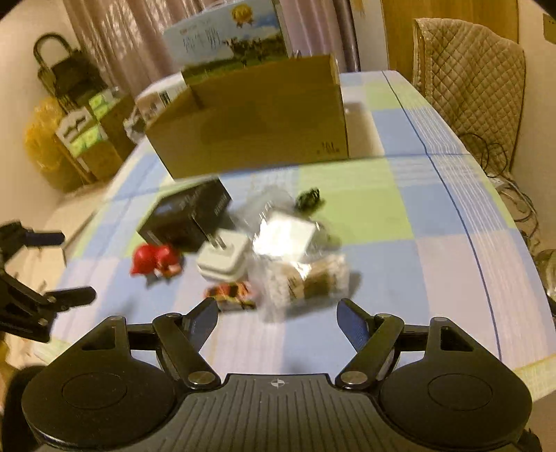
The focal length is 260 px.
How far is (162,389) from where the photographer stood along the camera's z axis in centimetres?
5.0

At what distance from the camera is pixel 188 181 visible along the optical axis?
45.5cm

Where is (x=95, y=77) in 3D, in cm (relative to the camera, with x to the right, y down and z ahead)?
(-140.5, -126.4, 132.6)

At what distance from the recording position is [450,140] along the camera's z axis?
1.166 feet

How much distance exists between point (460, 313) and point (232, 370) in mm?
226

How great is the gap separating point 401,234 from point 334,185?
0.12 metres

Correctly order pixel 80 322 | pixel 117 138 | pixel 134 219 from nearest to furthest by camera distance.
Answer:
1. pixel 80 322
2. pixel 134 219
3. pixel 117 138

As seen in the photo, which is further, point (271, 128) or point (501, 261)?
point (271, 128)

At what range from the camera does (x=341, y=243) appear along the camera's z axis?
288 mm

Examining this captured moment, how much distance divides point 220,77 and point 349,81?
1.120 ft

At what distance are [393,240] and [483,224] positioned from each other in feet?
0.42

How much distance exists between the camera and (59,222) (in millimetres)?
1108

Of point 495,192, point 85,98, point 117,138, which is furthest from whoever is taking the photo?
point 85,98

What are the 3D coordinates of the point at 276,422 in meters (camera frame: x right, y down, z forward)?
(0.000, 0.036, 0.043)

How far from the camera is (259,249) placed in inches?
9.29

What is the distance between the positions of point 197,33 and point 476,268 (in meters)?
0.67

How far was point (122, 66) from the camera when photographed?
1286mm

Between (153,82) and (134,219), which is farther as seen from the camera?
(153,82)

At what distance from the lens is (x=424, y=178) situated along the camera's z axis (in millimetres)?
319

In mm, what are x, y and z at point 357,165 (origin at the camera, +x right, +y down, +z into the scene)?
(119, -114, 367)

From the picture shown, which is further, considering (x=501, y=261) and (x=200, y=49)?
(x=200, y=49)

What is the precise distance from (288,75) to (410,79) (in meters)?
0.42

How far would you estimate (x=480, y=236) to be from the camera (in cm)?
23.9
